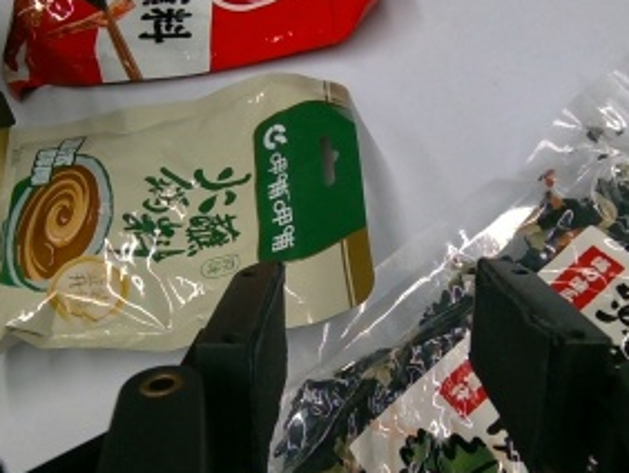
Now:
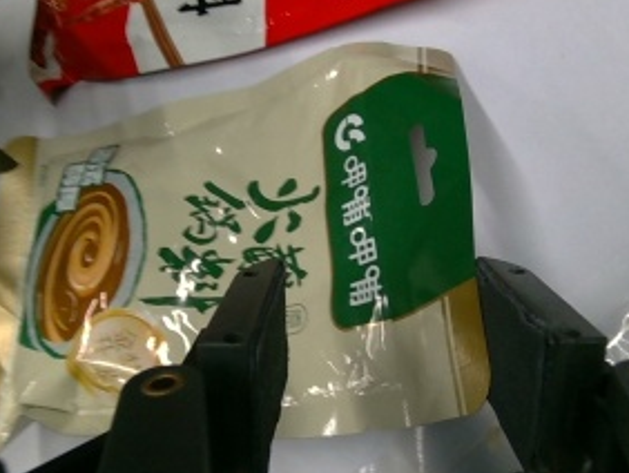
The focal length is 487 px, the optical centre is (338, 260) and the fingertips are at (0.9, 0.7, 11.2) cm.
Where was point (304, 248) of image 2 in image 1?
[238, 216]
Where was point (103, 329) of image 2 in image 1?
[78, 270]
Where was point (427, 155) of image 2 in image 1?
[331, 154]
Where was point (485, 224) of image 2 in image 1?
[368, 200]
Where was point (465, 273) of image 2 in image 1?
[357, 225]
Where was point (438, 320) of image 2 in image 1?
[337, 255]
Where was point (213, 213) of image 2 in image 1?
[166, 190]
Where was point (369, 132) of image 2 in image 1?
[289, 137]
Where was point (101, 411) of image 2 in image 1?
[74, 335]
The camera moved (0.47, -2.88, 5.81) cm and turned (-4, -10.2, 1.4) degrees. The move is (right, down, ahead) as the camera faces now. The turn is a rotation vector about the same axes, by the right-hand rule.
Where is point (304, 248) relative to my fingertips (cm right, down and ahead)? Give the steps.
Same point in image 1: (238, 216)
Lens distortion: small
With the camera's turn undone = (238, 216) rotated by (4, 10.2, -1.4) degrees = (324, 184)
Shift in y = 184 - 248 = -64 px
Pixels from centre = 184 - 260 = -76 px
Depth = (focal length * move down - pixels from centre * move ahead) / shift = (487 * (-2.88) - (-76) * 5.81) / (-64) = (-1402.56 - (-441.56)) / (-64) = -961 / (-64) = 15.0 cm
Right of the camera = (x - centre x) * depth / focal length = (304 - 338) * 15.0 / 487 = -1.0 cm
Down from the camera = (y - centre y) * depth / focal length = (248 - 260) * 15.0 / 487 = -0.4 cm
From the fingertips = (right, down, depth) - fingertips = (-1.0, -0.4, 15.0) - (0.9, 0.7, 11.2) = (-1.9, -1.1, 3.8) cm
If I closed now, would that point be between the fingertips? no
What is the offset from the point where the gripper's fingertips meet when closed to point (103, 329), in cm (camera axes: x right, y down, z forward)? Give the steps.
Same point in image 1: (78, 270)
Lens distortion: small
With the camera's turn undone = (78, 270) rotated by (4, 10.2, -1.4) degrees = (181, 241)
Shift in y = 241 - 329 = -88 px
Pixels from centre = 241 - 260 = -19 px
Depth = (focal length * move down - pixels from centre * move ahead) / shift = (487 * (-2.88) - (-19) * 5.81) / (-88) = (-1402.56 - (-110.39)) / (-88) = -1292.17 / (-88) = 14.7 cm
Right of the camera = (x - centre x) * depth / focal length = (103 - 338) * 14.7 / 487 = -7.1 cm
Down from the camera = (y - centre y) * depth / focal length = (329 - 260) * 14.7 / 487 = 2.1 cm
From the fingertips = (right, down, depth) - fingertips = (-7.1, 2.1, 14.7) - (0.9, 0.7, 11.2) = (-8.0, 1.4, 3.5) cm
If I closed now, would that point be between the fingertips? no
